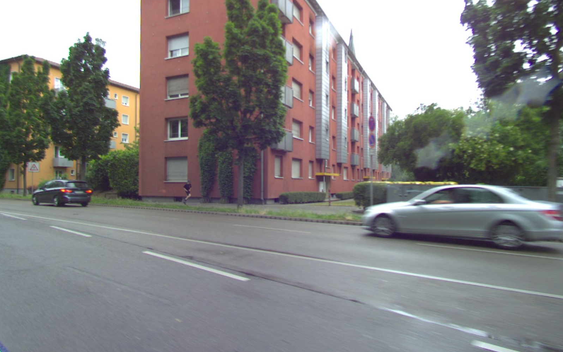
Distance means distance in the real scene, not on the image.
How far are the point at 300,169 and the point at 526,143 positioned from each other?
13.7 meters

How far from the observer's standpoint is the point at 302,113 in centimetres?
2586

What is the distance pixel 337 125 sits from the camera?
34.1 m

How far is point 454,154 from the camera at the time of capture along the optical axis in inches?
804

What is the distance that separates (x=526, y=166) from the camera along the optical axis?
63.6 feet

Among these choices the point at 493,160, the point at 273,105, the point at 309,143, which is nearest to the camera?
the point at 273,105

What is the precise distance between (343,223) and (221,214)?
621 cm

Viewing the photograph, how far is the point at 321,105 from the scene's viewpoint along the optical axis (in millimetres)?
28238

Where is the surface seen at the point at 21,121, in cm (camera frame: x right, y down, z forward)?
(-2249, -459, 3014)

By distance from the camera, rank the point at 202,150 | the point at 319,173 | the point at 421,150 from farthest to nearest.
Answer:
the point at 319,173
the point at 421,150
the point at 202,150

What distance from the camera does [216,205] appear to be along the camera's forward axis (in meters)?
21.4

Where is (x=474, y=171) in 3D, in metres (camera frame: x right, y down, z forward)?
(11.03, -0.23, 20.35)

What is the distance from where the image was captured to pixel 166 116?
78.5 feet

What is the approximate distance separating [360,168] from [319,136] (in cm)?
1705

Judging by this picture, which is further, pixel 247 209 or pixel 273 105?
pixel 247 209

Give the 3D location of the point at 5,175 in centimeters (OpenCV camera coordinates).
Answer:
(-3246, -7, 4104)

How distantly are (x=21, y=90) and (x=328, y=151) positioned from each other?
27.3m

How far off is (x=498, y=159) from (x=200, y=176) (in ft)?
56.1

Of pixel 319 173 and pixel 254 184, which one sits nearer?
pixel 254 184

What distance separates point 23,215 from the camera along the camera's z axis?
1496cm

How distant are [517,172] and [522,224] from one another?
17.2 metres

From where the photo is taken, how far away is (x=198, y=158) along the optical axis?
22744mm
